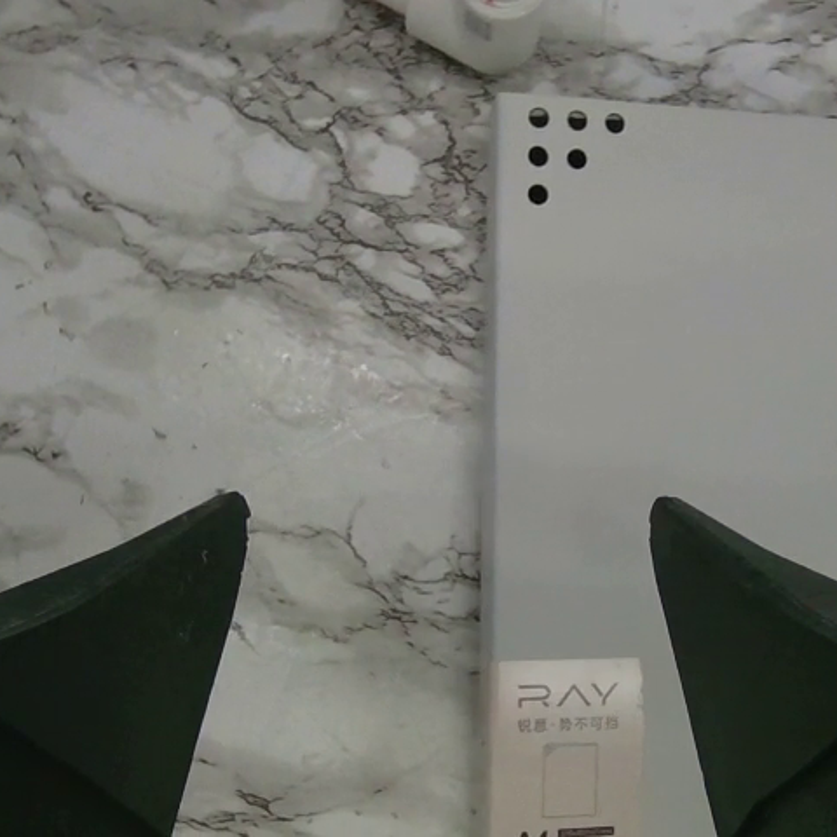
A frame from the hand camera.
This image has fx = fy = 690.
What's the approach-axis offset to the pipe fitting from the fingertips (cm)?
18.2 centimetres
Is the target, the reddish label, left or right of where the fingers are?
Right
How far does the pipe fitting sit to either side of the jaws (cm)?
Right by 0.5 centimetres
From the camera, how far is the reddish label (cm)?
25.6 centimetres
